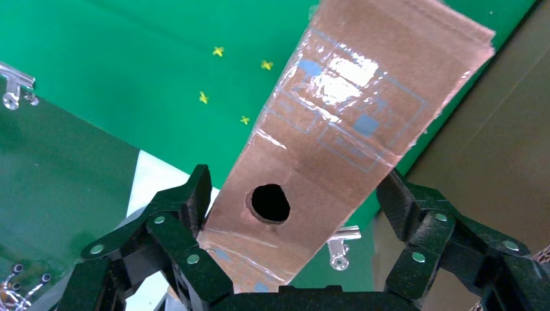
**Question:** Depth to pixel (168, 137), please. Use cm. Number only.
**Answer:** 43.8

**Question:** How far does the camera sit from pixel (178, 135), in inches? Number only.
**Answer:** 17.0

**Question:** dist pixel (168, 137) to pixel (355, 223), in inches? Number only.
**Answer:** 12.4

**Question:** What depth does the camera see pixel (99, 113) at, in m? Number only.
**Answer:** 0.453

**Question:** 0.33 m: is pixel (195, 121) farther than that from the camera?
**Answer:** Yep

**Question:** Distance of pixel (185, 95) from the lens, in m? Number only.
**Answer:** 0.399

